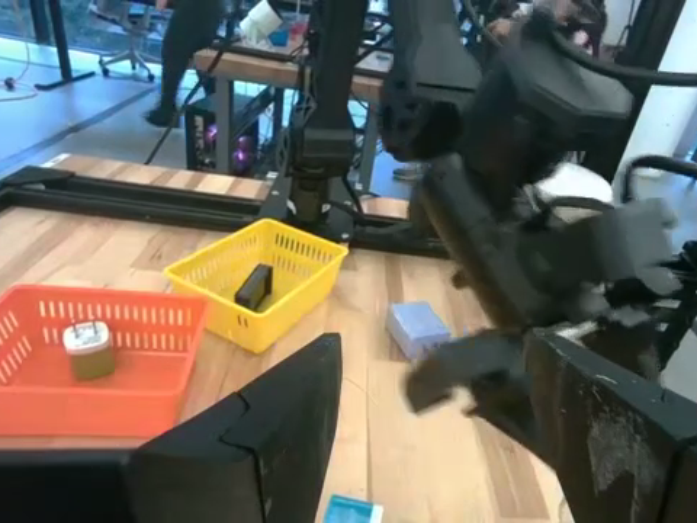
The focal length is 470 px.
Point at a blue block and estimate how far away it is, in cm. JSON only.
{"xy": [417, 329], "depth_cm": 45.7}
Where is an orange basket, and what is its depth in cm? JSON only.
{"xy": [18, 404], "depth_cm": 29.7}
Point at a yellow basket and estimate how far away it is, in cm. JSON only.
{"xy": [208, 275], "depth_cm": 46.9}
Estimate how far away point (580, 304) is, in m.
0.251
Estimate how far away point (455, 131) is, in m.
0.299
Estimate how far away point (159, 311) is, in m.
0.392
